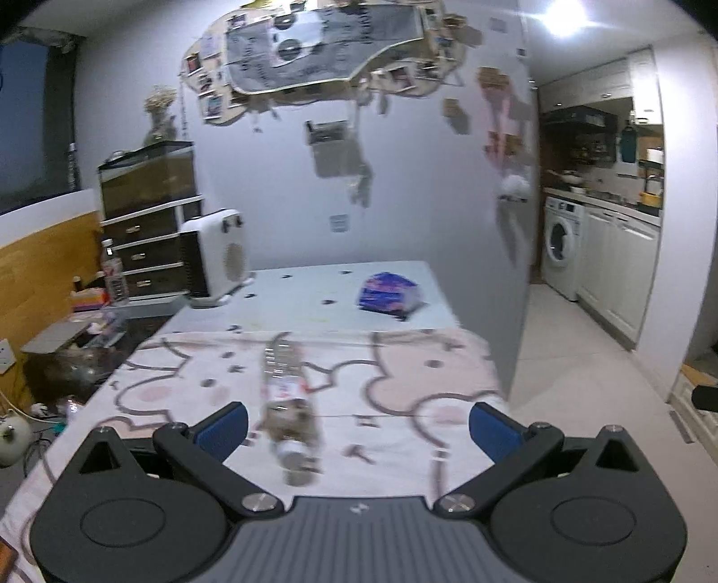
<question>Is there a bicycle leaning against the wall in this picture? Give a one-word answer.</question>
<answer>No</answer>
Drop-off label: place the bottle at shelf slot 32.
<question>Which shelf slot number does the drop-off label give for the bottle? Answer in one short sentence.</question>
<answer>The label says the bottle goes at shelf slot 32.</answer>
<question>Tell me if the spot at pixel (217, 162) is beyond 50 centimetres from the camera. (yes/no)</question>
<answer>Yes.</answer>
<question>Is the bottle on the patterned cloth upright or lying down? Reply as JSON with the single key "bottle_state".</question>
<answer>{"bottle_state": "lying down"}</answer>
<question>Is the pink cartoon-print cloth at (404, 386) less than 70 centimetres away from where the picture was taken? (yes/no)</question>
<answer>Yes.</answer>
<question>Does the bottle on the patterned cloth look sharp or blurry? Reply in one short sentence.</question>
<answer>The bottle on the patterned cloth looks blurry.</answer>
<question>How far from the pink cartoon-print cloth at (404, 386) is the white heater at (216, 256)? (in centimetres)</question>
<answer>59.9 centimetres.</answer>
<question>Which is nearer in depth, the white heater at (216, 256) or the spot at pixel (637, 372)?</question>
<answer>The white heater at (216, 256).</answer>
